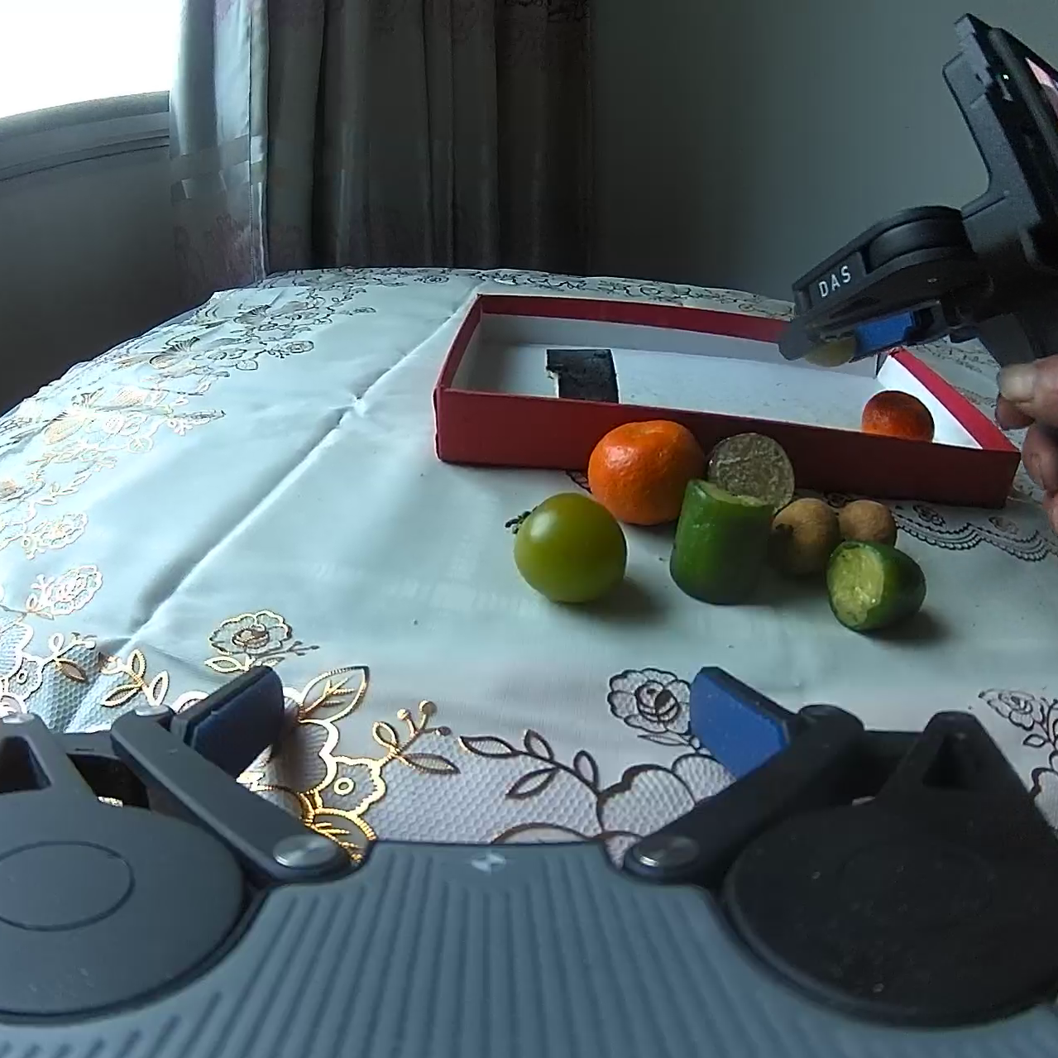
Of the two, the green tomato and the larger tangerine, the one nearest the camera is the green tomato.
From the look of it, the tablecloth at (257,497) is 9.8in from the camera.
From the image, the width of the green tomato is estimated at 1.3in.
